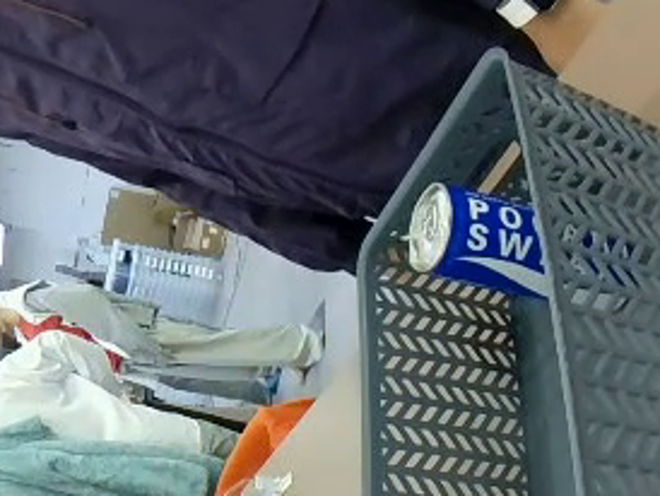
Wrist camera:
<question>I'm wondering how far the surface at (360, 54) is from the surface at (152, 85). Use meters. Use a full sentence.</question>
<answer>distance from the surface at (152, 85) to the surface at (360, 54) is roughly 0.177 m</answer>
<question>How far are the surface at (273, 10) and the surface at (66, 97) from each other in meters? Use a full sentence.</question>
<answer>The distance from the surface at (273, 10) to the surface at (66, 97) is 0.205 m.</answer>
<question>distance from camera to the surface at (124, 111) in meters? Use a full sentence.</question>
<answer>Seen from the camera, the surface at (124, 111) lies at a depth of 0.771 m.</answer>
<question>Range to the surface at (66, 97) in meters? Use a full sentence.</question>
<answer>The scene depth at the surface at (66, 97) is 0.763 m.</answer>
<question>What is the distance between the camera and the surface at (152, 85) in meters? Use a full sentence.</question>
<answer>As far as I can tell, the surface at (152, 85) is 0.735 m from the camera.</answer>
